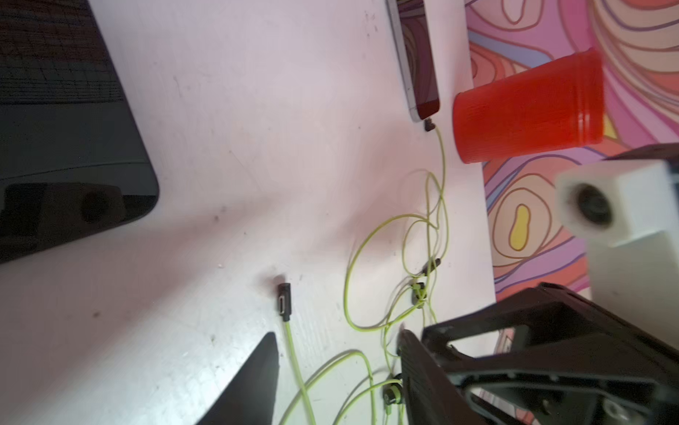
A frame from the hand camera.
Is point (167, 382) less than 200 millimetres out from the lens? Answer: Yes
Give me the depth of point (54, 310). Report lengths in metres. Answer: 0.085 metres
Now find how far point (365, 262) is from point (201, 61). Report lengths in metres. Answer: 0.167 metres
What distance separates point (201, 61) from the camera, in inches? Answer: 4.7 inches
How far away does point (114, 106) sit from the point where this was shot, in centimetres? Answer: 9.2 centimetres
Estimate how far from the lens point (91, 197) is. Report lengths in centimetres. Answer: 8.8 centimetres
